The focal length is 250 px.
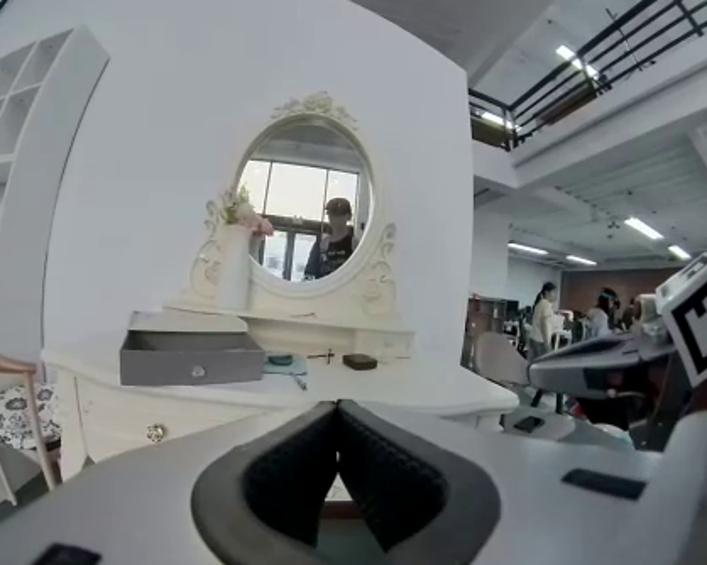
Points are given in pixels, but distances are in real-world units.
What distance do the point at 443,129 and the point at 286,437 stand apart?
1.148 m

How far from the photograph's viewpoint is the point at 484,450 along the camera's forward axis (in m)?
0.067

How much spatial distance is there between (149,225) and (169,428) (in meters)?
0.674

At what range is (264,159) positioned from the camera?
0.789 meters

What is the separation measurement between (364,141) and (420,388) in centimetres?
77.6

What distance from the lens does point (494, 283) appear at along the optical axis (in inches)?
165.53

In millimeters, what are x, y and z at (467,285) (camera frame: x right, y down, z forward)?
(440, 9, 945)

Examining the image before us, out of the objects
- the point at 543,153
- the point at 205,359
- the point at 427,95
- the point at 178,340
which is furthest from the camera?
the point at 543,153

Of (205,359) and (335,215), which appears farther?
(335,215)

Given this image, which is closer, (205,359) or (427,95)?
(205,359)

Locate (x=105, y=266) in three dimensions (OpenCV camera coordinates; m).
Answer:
(-0.877, -0.060, 0.678)

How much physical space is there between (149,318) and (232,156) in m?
0.568

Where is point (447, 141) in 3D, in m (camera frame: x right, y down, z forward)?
(0.380, -0.564, 0.924)

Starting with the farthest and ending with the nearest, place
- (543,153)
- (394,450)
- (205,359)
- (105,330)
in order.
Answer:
(543,153)
(105,330)
(205,359)
(394,450)

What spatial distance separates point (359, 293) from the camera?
32.18 inches

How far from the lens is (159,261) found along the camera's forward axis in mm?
701

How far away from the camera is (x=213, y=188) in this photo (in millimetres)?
723

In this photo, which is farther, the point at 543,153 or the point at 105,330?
the point at 543,153

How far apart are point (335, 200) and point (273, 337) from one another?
0.489 metres

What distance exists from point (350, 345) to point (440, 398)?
0.309 meters

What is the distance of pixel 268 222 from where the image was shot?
2.402 feet

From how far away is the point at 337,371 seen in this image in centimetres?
54.9

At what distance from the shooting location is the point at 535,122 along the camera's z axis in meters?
2.751
